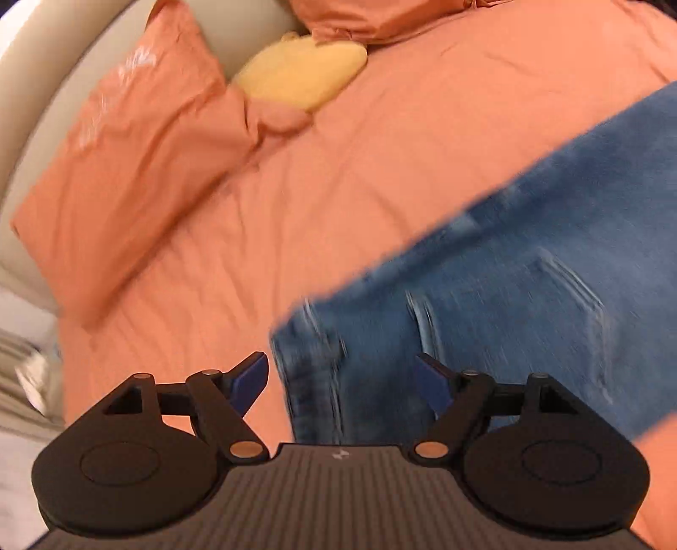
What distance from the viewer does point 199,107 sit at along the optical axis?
39.1 centimetres

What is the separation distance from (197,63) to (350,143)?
31.7cm

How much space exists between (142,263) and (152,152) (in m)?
0.218

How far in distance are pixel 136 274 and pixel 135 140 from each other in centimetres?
26.3

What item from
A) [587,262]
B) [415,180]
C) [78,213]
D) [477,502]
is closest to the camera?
[477,502]

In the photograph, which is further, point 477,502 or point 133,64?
point 133,64

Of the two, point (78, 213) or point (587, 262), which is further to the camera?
point (78, 213)

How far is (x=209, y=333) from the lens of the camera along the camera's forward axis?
0.366 meters

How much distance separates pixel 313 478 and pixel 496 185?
294 millimetres

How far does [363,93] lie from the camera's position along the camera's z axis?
40.2 centimetres

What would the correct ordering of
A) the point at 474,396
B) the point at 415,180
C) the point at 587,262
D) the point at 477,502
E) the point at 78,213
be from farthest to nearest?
1. the point at 78,213
2. the point at 415,180
3. the point at 587,262
4. the point at 474,396
5. the point at 477,502

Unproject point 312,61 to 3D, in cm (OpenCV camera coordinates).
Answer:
(-4.8, -37.0, 42.2)

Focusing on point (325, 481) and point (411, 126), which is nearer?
point (325, 481)

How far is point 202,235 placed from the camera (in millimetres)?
453

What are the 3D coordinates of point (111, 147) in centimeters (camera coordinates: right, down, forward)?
(-38.7, -22.7, 38.2)

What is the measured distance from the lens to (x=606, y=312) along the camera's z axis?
17.4 centimetres

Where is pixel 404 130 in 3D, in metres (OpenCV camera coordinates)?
(0.077, -0.184, 0.340)

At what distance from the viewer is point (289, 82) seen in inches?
16.94

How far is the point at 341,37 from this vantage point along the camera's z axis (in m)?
0.415

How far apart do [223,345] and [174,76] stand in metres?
0.428

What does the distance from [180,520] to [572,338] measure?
240 millimetres

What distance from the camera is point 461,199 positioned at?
275 millimetres

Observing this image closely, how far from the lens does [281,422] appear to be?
277 millimetres
